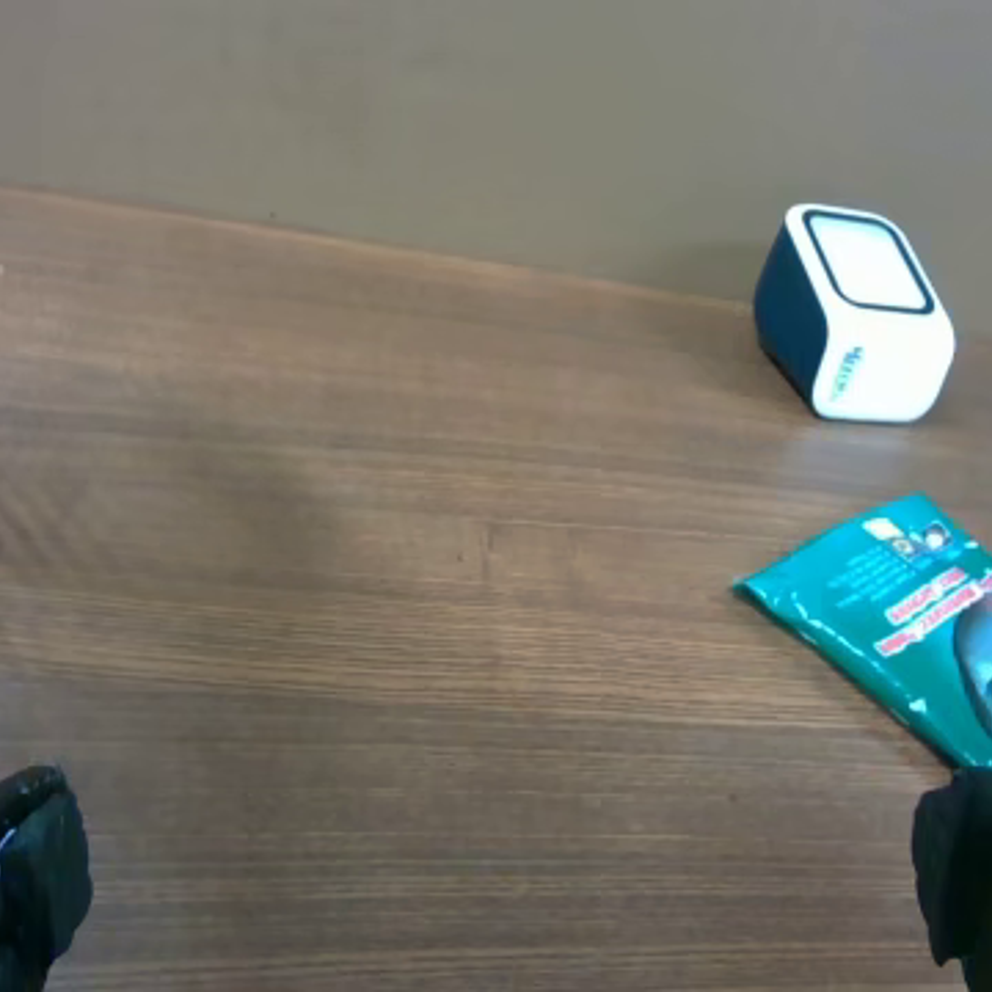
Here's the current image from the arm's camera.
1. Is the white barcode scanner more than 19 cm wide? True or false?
False.
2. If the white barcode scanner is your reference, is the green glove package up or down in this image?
Down.
